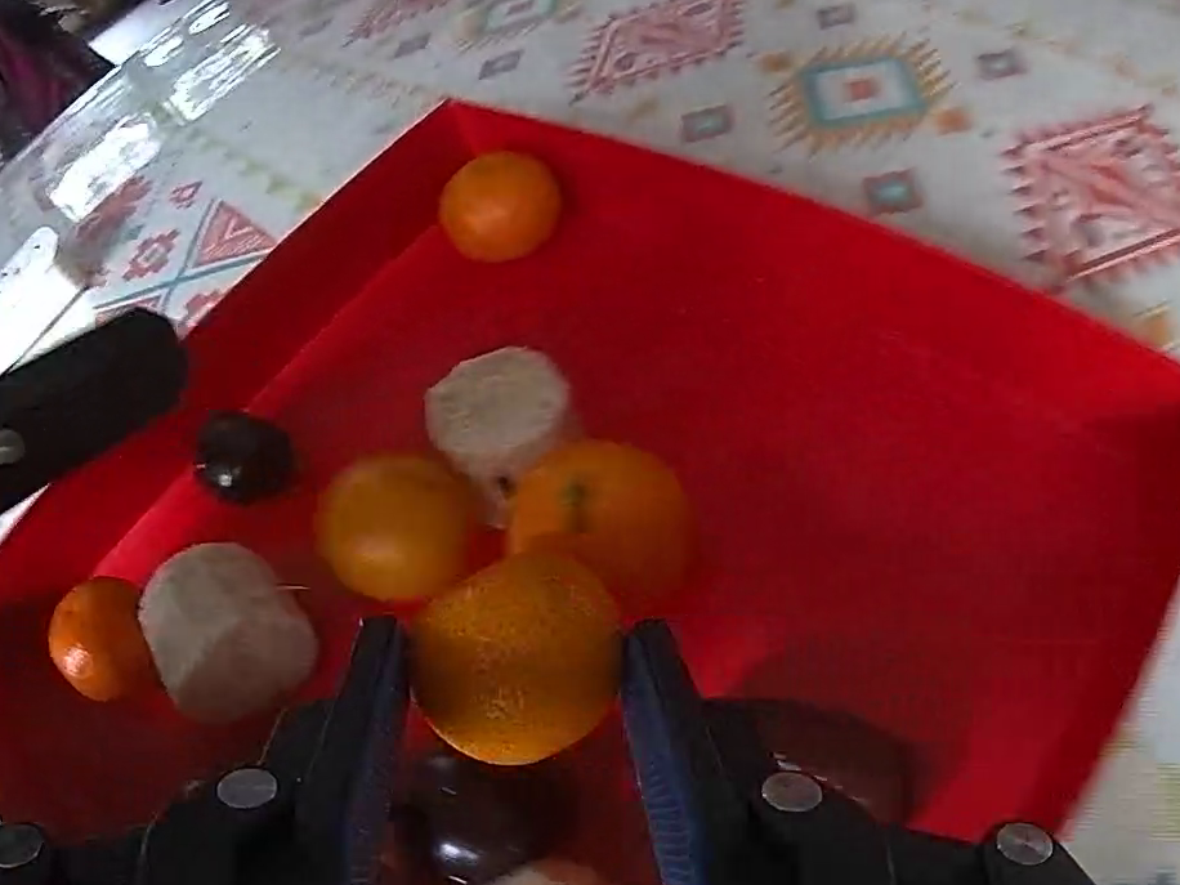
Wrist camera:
**Is the orange @ column 513, row 671 too wide to fit in a gripper that opens to 2 cm? Answer yes or no.**
yes

**Should the orange @ column 513, row 671 go down or up in the frame in order to reach the dark glossy fruit @ column 478, row 821?**
down

